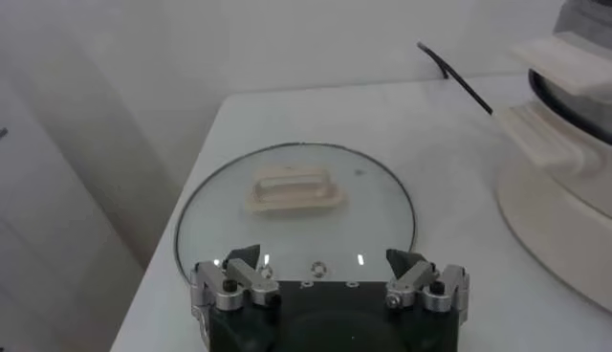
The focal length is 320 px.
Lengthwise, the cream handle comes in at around 94mm.
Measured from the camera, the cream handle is 334mm away.
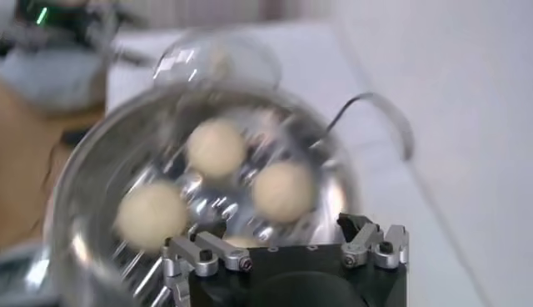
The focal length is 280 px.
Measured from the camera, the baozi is 303mm away.
